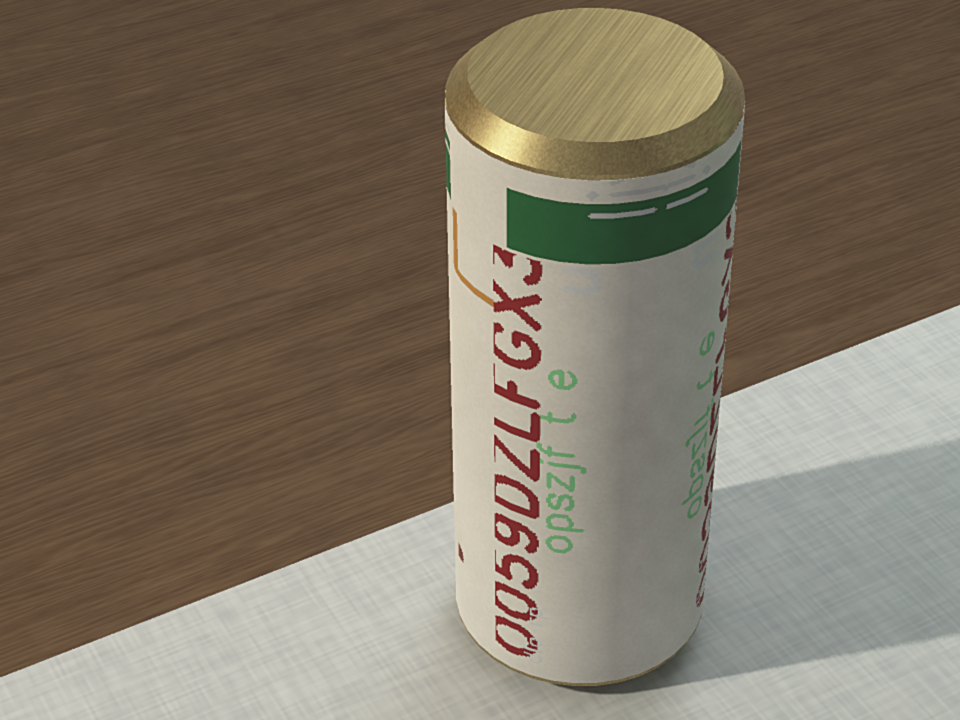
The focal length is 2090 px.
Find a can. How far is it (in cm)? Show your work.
Pixel: (587, 335)
Endpoints: (450, 346), (724, 346)
Size in pixels = 724 - 450 = 274 px
Real size ≈ 5.2 cm
Distance from the camera = focal length × real size / size in pixels = 2090 × 5.2 / 274 = 39.7 cm
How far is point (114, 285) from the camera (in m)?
2.051
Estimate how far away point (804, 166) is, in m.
2.201
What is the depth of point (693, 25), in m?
2.431
